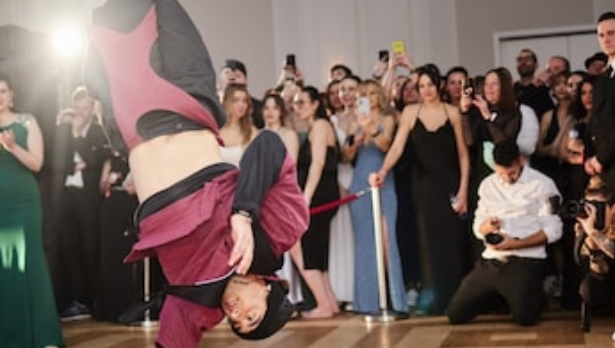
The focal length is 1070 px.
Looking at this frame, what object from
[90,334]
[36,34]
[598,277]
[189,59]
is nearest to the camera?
[189,59]

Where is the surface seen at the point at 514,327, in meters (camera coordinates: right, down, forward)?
(1.07, 0.80, 5.63)

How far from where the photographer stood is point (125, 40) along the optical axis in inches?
113

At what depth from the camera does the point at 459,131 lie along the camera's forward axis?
6395mm

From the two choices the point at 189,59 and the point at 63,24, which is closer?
the point at 189,59

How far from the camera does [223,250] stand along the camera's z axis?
291cm

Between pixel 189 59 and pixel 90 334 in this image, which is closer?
pixel 189 59

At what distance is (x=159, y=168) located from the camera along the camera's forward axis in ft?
9.60

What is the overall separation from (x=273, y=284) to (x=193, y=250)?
25 centimetres

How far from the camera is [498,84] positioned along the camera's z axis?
6309 mm

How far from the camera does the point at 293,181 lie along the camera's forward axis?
9.79 ft

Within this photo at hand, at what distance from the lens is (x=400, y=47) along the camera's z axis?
6.69 meters

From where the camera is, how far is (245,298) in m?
2.91

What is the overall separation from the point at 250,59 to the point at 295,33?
21.3 inches

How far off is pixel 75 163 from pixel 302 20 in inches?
178

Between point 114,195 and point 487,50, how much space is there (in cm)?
506

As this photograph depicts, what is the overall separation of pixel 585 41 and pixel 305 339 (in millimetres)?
5944

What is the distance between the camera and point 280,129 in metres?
6.47

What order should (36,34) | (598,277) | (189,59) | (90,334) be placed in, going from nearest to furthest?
(189,59)
(598,277)
(90,334)
(36,34)

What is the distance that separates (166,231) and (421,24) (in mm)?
8024

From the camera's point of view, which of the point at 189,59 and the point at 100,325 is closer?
the point at 189,59

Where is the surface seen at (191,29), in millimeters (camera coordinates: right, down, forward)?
(-318, -397, 2922)

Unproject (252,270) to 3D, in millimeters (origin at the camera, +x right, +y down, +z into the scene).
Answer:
(-151, 264, 2918)
